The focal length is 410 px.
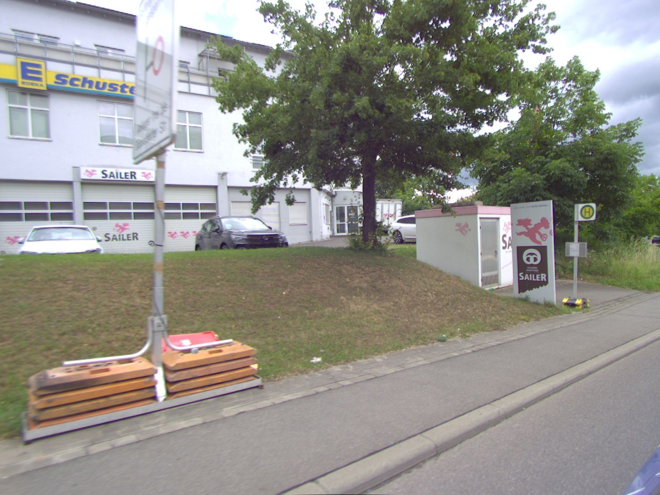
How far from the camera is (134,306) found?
218 inches

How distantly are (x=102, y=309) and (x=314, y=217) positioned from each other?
21565mm

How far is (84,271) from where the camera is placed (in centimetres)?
602

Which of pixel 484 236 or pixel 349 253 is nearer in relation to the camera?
pixel 349 253

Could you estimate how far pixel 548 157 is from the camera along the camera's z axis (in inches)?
645

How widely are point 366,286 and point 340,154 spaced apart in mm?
3269

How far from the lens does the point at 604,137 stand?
16549 mm

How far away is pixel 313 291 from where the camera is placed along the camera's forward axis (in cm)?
723

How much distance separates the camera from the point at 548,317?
8400 millimetres

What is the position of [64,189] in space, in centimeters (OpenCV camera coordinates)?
(-1272, -270, 2013)

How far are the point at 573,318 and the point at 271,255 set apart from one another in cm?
635

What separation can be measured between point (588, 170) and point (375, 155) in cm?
1392

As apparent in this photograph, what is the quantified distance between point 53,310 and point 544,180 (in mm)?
16669

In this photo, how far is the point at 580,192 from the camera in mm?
19196

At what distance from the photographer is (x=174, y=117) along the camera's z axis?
10.7 feet

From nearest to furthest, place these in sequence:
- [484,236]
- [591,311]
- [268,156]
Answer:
1. [591,311]
2. [268,156]
3. [484,236]

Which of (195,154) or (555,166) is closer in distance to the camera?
(555,166)

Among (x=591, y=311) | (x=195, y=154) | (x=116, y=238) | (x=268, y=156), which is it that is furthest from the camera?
(x=195, y=154)

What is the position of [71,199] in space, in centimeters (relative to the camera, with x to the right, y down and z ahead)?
(-1248, -226, 2028)

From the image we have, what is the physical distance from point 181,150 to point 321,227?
31.8 ft

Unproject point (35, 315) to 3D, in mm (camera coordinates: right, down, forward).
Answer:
(-3375, 754, 4837)

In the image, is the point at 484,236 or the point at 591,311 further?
the point at 484,236

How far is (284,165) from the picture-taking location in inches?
402
